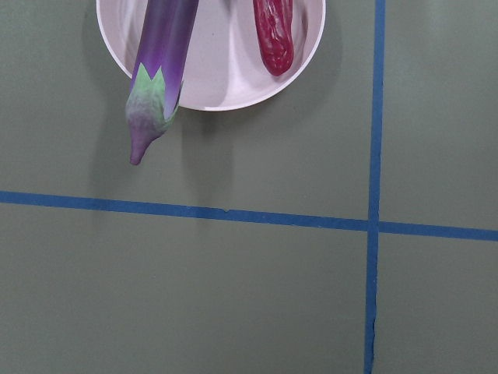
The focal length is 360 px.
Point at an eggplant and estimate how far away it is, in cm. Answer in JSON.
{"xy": [167, 46], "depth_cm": 27.4}
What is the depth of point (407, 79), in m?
0.345
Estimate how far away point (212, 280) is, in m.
0.315
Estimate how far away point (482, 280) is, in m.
0.329
